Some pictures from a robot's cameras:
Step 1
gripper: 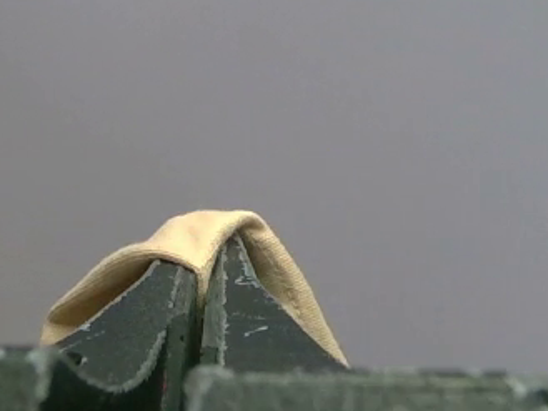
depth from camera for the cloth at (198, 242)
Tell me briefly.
Approximately 0.13 meters.
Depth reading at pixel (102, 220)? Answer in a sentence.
The camera is 0.62 meters from pixel (102, 220).
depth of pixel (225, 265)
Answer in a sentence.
The camera is 0.12 meters from pixel (225, 265).
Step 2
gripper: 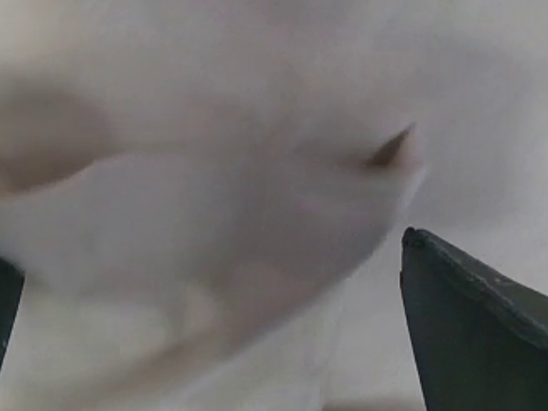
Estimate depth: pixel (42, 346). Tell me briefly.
Close to 0.17 meters.
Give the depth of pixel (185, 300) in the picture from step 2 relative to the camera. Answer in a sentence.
The camera is 0.17 meters from pixel (185, 300) in the picture from step 2.
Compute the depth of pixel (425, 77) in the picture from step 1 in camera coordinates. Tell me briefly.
Depth: 0.62 meters.
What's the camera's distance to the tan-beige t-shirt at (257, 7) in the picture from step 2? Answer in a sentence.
The depth is 0.14 meters.
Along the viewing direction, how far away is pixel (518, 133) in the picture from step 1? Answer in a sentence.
I'd say 0.67 meters.
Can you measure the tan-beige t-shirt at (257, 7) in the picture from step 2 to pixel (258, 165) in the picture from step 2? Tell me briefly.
Roughly 0.04 meters in a straight line.
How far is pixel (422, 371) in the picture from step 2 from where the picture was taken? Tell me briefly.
Maybe 0.14 meters.
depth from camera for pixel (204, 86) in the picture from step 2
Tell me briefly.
Around 0.15 meters.
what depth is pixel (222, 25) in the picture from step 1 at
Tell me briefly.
Looks like 0.57 meters.
